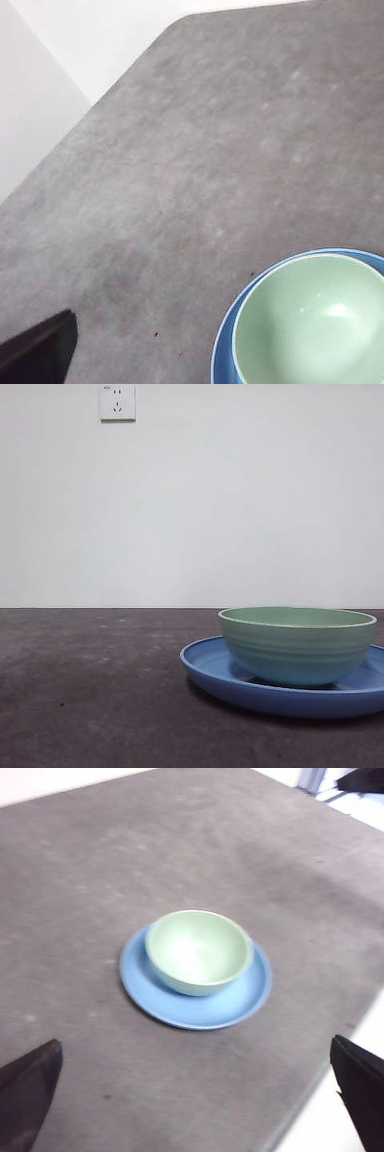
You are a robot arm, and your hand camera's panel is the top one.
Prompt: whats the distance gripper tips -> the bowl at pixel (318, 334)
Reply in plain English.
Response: It measures 29.1cm.

